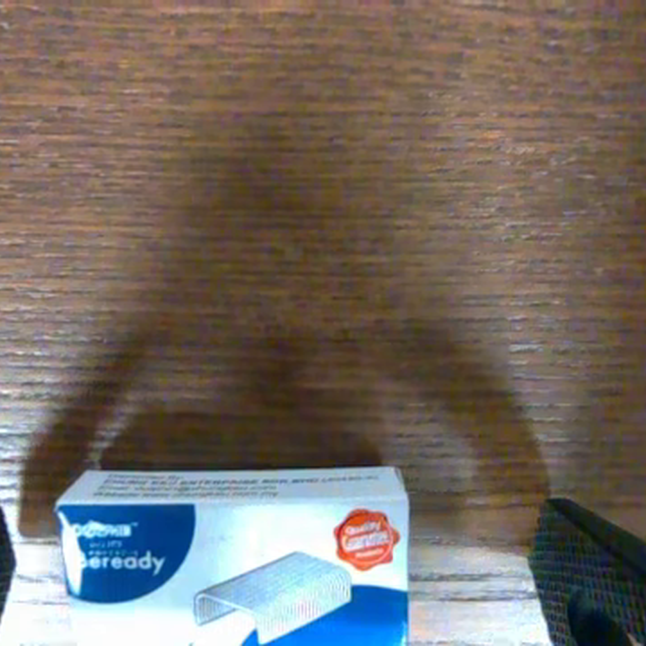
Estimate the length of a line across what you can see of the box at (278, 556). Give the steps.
Real span ≈ 5.0 cm
Edge pixels: (63, 556), (406, 556)
Span in pixels = 406 − 63 = 343 px
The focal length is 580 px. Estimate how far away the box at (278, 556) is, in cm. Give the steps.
Distance from the camera = focal length × real span ÷ span in pixels = 580 × 5.0 ÷ 343 = 8.5 cm
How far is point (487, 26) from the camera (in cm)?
8.7
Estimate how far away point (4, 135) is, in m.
0.092
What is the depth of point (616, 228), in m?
0.091
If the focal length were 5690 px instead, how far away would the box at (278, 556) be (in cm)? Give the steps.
Distance from the camera = focal length × real span ÷ span in pixels = 5690 × 5.0 ÷ 343 = 82.9 cm
